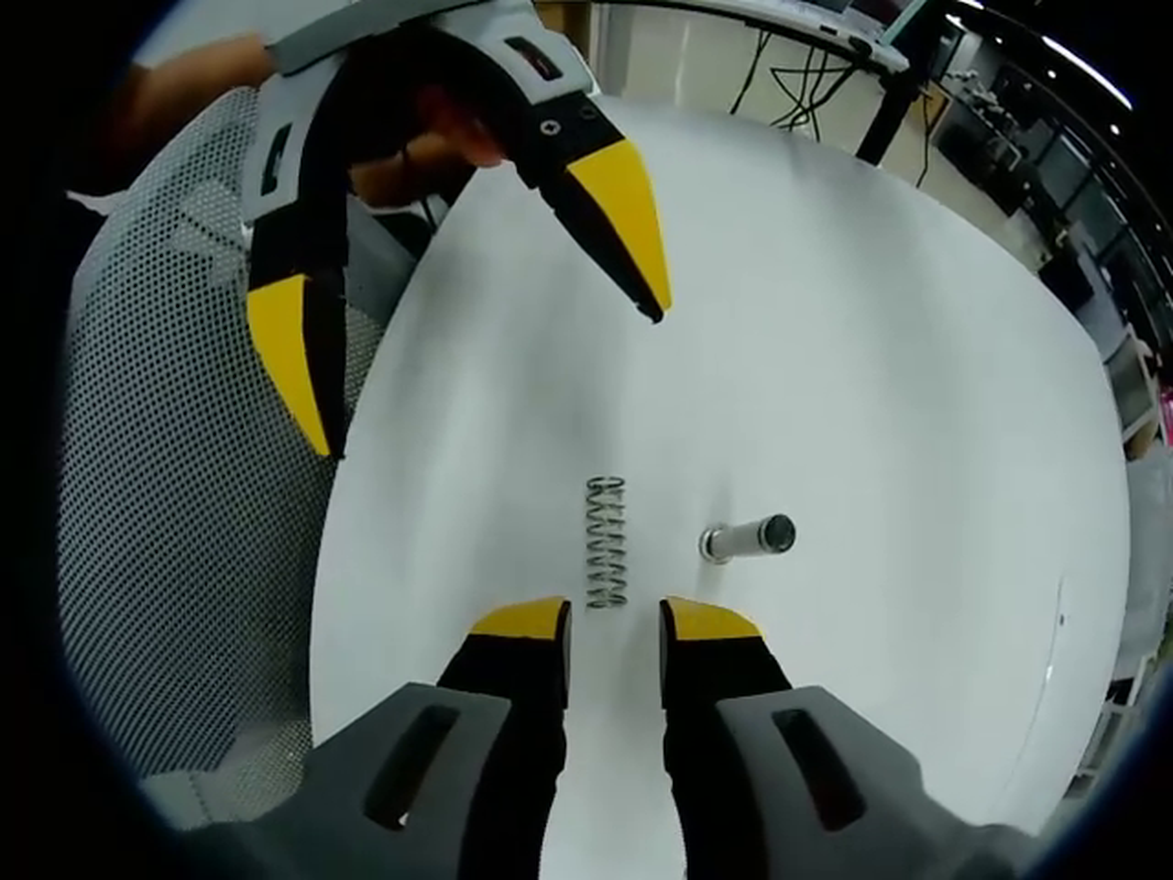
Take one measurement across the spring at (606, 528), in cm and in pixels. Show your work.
Physical size ≈ 5.3 cm
Endpoints: (606, 477), (606, 607)
Apparent size = 607 − 477 = 130 px
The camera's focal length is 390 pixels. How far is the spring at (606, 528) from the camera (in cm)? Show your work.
Distance = focal length × physical size / apparent size = 390 × 5.3 / 130 = 15.9 cm
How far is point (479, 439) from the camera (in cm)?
16.4
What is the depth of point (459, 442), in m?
0.163
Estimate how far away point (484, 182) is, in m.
0.228
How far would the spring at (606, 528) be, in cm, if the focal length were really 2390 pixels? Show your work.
Distance = focal length × physical size / apparent size = 2390 × 5.3 / 130 = 97.4 cm
